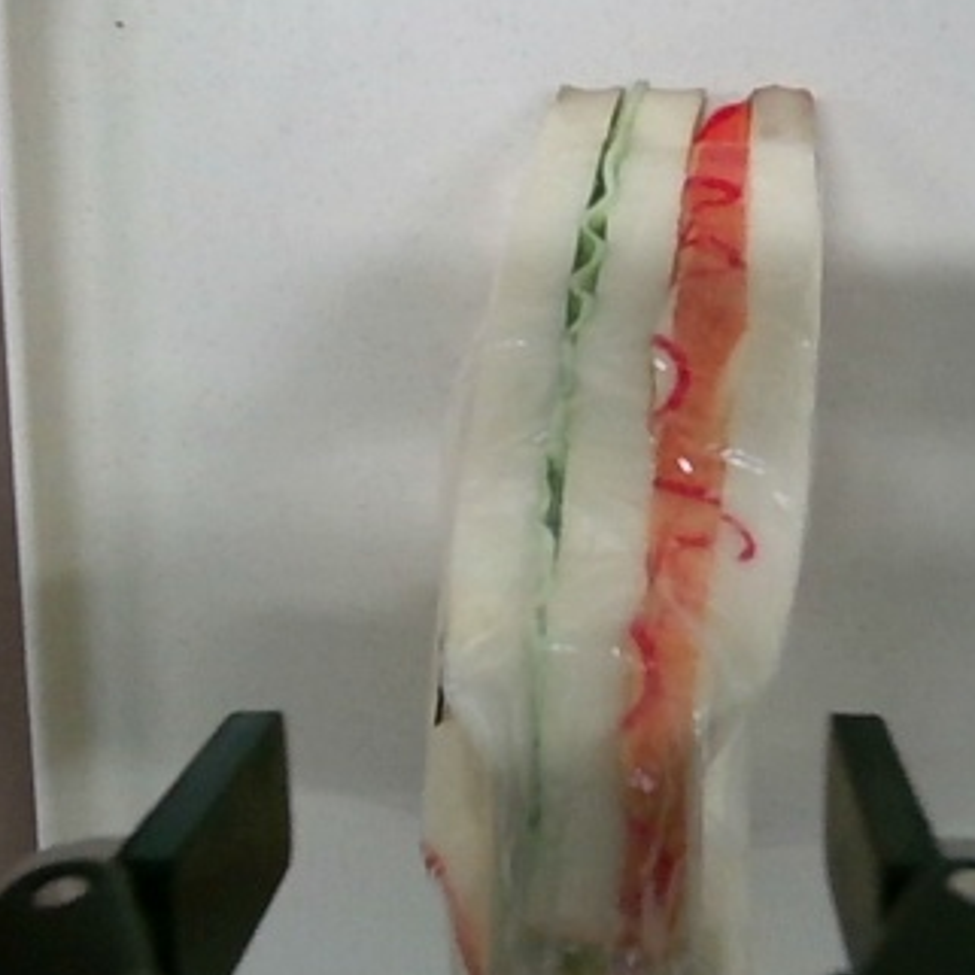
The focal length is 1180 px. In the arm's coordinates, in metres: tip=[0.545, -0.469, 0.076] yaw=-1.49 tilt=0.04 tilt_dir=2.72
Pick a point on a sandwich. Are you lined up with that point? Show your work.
Sandwich: at (642, 575)
Going straight down, the gripper lands at: (565, 751)
Gap right in the image ≈ 0.011 m
Gap up in the image ≈ 0.028 m
Image right, in the arm's axes = (cos(yaw), sin(yaw)) = (cos(-1.49), sin(-1.49)) = (0.081, -0.997)
Image up, in the arm's axes = (-sin(yaw), cos(yaw)) = (0.997, 0.081)
Move = gap right · image right + gap up · image up = 0.011 · (0.081, -0.997) + 0.028 · (0.997, 0.081) = (0.029, -0.009) m
Goal = tip + move = (0.545, -0.469) + (0.029, -0.009) = (0.574, -0.478) m
Length of the move = √(0.029² + (-0.009)²) = 0.030 m
Lined up (within 0.02 m)? 0.030 ≥ 0.02, so no
